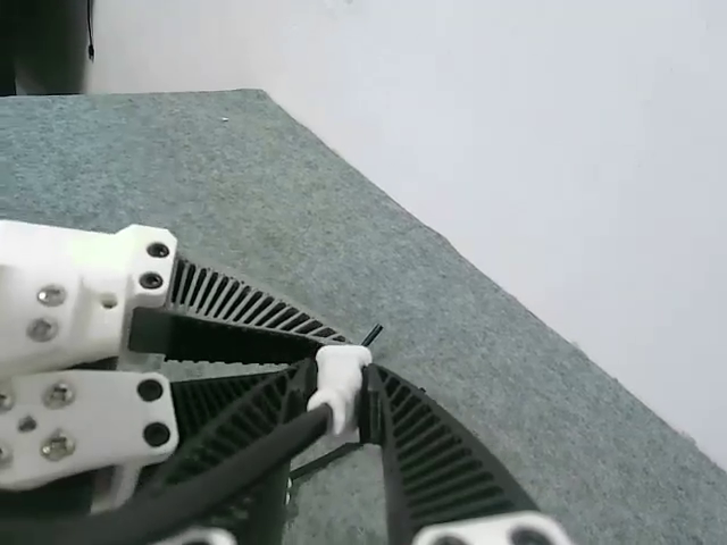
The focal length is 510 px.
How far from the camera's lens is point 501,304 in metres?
0.54

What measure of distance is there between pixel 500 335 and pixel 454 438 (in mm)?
413

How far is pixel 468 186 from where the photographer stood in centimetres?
55.5

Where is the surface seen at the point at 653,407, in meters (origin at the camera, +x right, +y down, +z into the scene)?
(0.261, 0.125, 0.482)

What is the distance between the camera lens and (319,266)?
491 millimetres

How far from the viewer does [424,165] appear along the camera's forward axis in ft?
1.93

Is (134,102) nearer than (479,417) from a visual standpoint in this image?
No

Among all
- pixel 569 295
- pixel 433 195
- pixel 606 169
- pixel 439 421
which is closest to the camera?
pixel 439 421

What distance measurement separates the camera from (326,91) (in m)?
0.66

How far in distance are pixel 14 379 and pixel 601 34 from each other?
47.0cm

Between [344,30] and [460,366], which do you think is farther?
[344,30]

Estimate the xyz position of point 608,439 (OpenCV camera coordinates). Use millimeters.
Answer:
(198, 142, 437)

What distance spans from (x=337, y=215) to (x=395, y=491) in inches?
19.40

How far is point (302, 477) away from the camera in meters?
0.33

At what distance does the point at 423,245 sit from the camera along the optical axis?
57.4 cm

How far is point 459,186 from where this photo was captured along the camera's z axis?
564mm

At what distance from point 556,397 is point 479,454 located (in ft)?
1.30

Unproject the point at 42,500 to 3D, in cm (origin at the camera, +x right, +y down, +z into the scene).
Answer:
(-6.7, 4.6, 10.3)

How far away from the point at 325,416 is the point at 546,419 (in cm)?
37.0

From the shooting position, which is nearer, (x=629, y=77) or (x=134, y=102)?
(x=629, y=77)

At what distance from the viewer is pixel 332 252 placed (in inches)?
20.18

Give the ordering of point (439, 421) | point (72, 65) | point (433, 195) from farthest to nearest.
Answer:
1. point (72, 65)
2. point (433, 195)
3. point (439, 421)

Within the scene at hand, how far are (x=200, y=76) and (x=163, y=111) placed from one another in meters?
0.27
